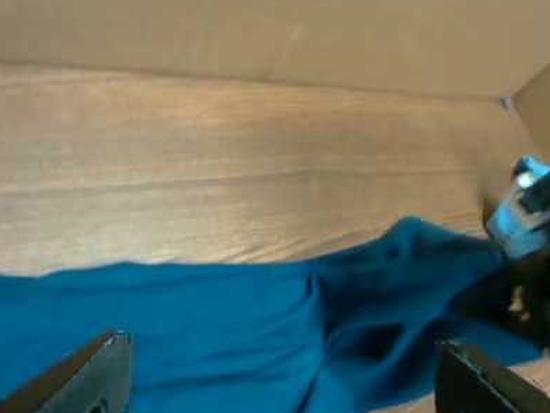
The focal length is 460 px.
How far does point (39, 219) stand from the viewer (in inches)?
18.00

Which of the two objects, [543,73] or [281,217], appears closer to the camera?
[281,217]

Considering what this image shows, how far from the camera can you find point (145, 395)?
0.414 m

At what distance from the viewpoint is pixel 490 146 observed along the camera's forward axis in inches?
36.22

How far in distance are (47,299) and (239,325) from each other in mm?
185

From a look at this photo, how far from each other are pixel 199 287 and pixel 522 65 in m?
0.839

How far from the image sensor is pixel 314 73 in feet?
2.361

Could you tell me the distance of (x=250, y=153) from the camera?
0.619 metres

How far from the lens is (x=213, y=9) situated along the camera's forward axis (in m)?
0.539

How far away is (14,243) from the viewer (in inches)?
17.23

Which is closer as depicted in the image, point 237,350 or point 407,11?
point 237,350

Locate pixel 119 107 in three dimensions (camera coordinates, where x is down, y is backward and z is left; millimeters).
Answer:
(-121, -557, 189)

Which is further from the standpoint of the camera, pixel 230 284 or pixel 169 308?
pixel 230 284

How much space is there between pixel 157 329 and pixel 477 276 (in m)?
0.310

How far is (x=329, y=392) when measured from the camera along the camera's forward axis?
1.612 ft

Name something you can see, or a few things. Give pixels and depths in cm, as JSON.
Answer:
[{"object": "cardboard wall", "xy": [257, 10], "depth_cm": 56.4}]

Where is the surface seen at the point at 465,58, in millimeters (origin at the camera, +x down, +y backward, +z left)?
(-276, -829, -354)

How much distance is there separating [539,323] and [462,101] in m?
0.717
